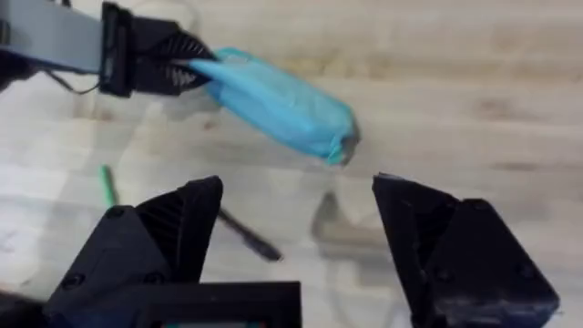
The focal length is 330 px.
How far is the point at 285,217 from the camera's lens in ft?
1.458

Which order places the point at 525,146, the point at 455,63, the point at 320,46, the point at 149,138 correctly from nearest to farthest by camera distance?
the point at 525,146 → the point at 455,63 → the point at 320,46 → the point at 149,138

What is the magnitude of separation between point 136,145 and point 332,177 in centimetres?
30.3

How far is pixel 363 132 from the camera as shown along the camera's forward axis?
0.440 metres

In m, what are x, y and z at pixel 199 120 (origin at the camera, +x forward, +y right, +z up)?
(0.493, -0.142, 0.057)

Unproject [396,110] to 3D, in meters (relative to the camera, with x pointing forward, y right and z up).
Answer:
(0.436, 0.132, 0.064)

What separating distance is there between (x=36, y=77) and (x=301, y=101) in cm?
49.3

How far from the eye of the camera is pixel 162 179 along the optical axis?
492 millimetres

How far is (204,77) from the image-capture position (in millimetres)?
412

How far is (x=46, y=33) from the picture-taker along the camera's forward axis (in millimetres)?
318

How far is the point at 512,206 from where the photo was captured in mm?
389

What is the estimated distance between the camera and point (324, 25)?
1.563 ft

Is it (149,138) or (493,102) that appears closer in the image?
(493,102)

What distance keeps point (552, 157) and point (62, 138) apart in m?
0.696

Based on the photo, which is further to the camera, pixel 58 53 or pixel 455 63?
pixel 455 63

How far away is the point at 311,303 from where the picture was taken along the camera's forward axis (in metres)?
0.421

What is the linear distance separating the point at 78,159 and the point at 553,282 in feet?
2.174
